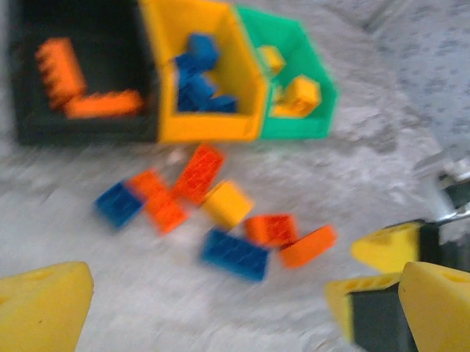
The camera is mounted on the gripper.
1. If you guide a person facing the camera toward the black bin at pixel (94, 11) by clock directions, with 12 straight ahead, is it closer to 9 o'clock or 3 o'clock?
3 o'clock.
2. Say someone nudges the black bin at pixel (94, 11) straight away from the middle of the picture. Would it slide right or left?
Left.
